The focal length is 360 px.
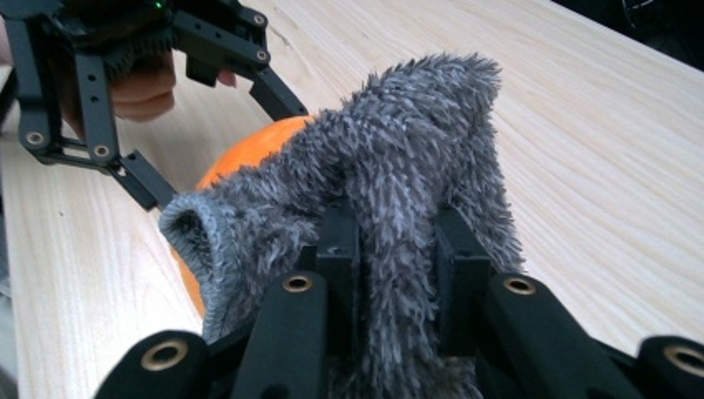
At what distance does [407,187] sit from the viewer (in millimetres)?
85

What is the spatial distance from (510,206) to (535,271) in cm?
5.0

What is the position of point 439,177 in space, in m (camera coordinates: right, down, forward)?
(0.021, -0.005, 0.088)

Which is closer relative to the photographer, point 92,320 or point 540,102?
point 92,320

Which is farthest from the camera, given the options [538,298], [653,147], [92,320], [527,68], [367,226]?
[527,68]

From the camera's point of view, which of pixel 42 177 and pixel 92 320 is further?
pixel 42 177

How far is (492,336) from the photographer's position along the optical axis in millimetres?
64

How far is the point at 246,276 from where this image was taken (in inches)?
3.60

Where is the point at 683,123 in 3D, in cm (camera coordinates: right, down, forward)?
(29.3, -6.6, 31.6)

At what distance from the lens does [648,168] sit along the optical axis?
28.1cm

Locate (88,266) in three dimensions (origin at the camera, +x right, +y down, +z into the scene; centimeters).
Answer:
(-16.2, 4.2, 22.1)

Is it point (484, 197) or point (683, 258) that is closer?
point (484, 197)

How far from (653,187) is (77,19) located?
1.219 ft

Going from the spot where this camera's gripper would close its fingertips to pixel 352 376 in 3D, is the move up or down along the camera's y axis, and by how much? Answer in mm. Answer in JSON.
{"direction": "down", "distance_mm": 32}

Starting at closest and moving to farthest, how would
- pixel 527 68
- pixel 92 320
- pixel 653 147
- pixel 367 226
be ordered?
1. pixel 367 226
2. pixel 92 320
3. pixel 653 147
4. pixel 527 68

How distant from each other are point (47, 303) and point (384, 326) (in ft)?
0.740

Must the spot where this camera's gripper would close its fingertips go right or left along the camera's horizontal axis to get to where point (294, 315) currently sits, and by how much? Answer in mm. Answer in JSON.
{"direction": "left", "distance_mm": 18}

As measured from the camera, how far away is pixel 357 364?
3.06 inches

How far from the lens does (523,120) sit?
12.36 inches

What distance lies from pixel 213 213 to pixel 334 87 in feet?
0.877

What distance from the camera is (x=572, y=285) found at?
219mm

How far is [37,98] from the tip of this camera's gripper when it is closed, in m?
0.147

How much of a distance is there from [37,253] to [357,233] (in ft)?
0.808

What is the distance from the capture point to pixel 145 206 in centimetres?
15.8

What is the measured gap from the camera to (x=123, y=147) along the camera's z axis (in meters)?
0.285

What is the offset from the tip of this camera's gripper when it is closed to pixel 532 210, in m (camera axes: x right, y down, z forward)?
(0.119, 0.001, 0.142)
